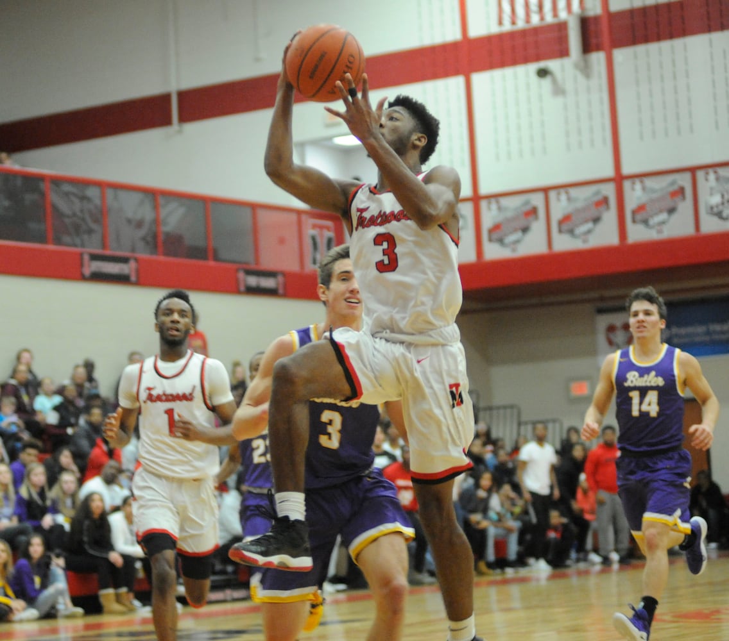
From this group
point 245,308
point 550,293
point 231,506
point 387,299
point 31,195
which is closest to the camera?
point 387,299

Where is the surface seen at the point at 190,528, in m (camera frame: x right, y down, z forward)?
(-1.04, 1.25, 7.04)

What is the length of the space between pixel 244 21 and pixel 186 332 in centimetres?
1845

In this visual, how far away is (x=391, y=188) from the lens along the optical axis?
4492mm

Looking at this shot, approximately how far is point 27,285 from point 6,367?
4.18 feet

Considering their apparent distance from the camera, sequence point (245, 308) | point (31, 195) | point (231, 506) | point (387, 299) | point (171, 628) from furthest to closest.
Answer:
point (245, 308) > point (31, 195) > point (231, 506) > point (171, 628) > point (387, 299)

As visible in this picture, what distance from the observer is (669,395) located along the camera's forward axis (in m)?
7.62

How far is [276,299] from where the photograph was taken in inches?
798

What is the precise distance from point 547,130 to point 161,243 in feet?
26.8

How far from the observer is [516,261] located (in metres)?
20.9

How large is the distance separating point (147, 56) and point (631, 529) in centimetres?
2013

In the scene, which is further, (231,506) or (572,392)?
(572,392)

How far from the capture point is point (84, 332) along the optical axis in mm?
17438

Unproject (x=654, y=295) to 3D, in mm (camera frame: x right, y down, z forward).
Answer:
(1903, -166, 7680)

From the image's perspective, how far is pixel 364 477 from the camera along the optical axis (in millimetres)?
5195

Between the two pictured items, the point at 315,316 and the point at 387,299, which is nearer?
the point at 387,299

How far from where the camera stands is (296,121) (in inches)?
938

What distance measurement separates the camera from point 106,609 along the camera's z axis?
39.9ft

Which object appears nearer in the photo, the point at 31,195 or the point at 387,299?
the point at 387,299

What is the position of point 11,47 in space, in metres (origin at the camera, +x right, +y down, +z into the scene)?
(-7.89, -6.11, 26.16)

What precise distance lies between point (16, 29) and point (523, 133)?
463 inches

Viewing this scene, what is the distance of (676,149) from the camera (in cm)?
2145

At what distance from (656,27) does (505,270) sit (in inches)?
214
